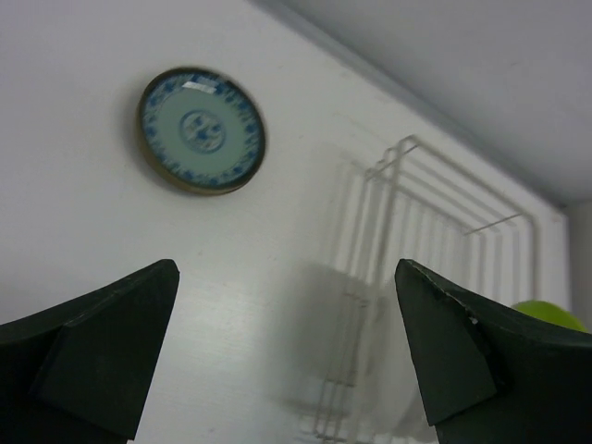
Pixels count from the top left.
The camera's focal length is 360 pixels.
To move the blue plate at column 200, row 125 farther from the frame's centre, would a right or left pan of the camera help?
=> Right
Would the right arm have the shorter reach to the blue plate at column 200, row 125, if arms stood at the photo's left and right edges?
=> No
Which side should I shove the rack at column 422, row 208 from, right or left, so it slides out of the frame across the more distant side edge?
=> Right
